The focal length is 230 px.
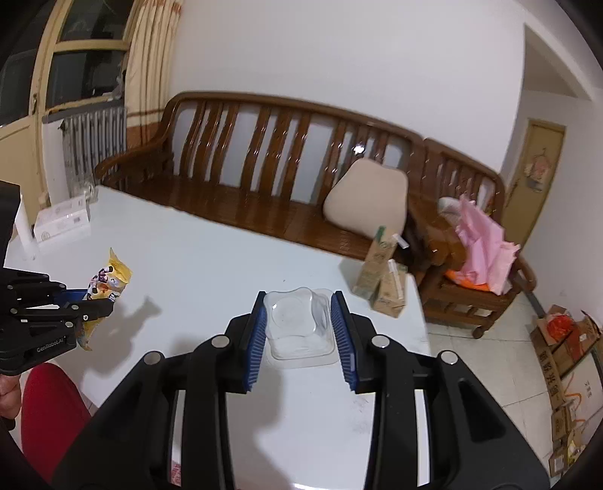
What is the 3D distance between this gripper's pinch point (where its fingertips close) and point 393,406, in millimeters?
89

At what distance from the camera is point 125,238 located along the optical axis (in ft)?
1.353

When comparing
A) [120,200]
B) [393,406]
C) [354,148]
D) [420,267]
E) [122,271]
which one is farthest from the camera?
[354,148]

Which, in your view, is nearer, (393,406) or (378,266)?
(393,406)

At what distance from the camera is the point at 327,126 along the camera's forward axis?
119.2cm

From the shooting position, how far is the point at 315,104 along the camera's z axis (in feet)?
3.659

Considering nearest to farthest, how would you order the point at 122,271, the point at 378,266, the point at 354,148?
the point at 122,271 < the point at 378,266 < the point at 354,148

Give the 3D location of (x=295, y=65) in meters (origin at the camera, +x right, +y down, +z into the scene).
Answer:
(-0.037, -1.006, 1.038)

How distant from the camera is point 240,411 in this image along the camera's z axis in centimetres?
21.1

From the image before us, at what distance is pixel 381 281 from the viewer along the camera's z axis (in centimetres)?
40.7

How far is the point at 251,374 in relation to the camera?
6.6cm

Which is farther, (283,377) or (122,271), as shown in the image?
(283,377)

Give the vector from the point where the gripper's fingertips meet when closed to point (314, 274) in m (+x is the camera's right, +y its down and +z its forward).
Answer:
(0.023, 0.027, 0.322)

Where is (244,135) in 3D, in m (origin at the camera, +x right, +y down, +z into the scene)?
(-0.352, -0.649, 1.269)

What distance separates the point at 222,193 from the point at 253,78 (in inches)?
28.75

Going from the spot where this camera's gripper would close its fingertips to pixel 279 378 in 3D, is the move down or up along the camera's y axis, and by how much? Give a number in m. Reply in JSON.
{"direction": "down", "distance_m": 0.138}

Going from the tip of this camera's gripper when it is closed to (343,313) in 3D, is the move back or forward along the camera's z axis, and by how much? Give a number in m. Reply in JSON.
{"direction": "back", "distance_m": 0.037}

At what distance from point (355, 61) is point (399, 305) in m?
1.274

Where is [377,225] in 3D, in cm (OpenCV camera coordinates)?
(35.0, -8.0, 104.0)

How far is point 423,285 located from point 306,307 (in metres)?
0.878

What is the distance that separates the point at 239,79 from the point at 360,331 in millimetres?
1507

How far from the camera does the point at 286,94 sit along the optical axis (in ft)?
3.728

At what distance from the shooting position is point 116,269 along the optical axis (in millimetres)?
150

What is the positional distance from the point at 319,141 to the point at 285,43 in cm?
66.1

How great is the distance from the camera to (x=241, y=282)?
0.394 meters

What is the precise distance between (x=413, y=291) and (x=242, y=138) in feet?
4.130
